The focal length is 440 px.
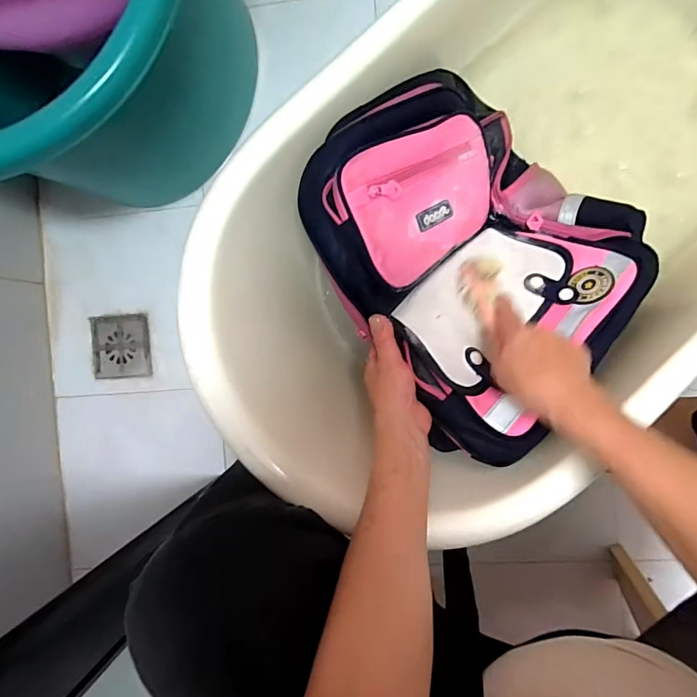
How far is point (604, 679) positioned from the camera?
30.7 cm

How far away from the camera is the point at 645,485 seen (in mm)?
286

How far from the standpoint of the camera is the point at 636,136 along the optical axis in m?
0.574

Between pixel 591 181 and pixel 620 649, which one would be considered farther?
pixel 591 181

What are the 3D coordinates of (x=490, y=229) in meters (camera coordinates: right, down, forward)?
(0.179, -0.149, 0.553)

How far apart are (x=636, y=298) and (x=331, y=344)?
1.111 ft

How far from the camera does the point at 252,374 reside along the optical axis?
43.6 cm

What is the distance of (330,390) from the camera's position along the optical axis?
0.508 m

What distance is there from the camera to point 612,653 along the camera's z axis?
0.321m

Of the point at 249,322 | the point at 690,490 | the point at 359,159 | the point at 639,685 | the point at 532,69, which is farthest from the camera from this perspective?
the point at 532,69

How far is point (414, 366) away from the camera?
43.9 centimetres

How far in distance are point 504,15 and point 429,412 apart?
48.8cm

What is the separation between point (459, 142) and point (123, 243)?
1.901ft

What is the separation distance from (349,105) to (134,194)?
1.491 feet

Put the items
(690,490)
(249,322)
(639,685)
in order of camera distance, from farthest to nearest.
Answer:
(249,322), (639,685), (690,490)

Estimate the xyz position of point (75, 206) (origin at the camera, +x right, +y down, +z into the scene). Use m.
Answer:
(-0.451, -0.234, 0.725)

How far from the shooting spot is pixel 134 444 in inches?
30.69

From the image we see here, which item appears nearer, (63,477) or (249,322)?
(249,322)

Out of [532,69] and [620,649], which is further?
[532,69]

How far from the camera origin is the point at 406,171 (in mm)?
453

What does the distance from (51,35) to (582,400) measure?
0.622 meters

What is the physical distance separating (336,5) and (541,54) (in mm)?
329

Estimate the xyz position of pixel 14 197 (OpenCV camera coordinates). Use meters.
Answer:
(-0.552, -0.250, 0.724)
